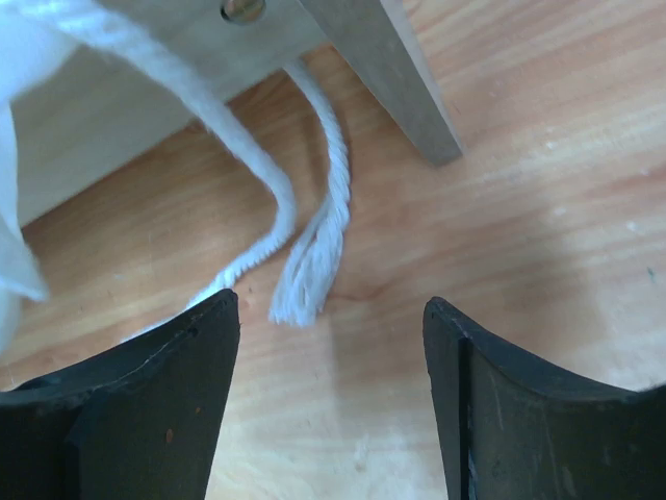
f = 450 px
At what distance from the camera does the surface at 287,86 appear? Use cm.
21.0 cm.

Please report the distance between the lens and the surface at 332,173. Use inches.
7.5 in.

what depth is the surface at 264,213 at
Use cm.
20.6 cm.

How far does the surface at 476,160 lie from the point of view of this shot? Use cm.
16.7 cm.

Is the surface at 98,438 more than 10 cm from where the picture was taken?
No.

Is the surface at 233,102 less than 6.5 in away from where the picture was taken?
No.

